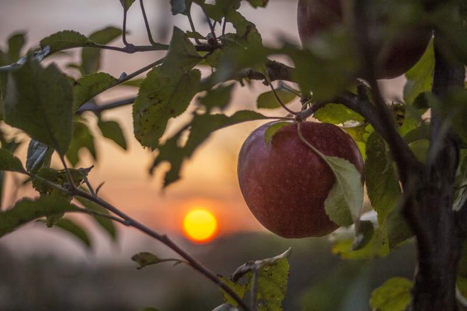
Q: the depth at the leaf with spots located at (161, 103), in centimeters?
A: 53.6
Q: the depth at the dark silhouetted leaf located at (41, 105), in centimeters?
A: 47.8
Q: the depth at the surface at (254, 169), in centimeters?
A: 58.9
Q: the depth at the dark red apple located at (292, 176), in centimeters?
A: 57.2
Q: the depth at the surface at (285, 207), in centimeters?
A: 58.4
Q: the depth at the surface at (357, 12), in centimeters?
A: 36.8
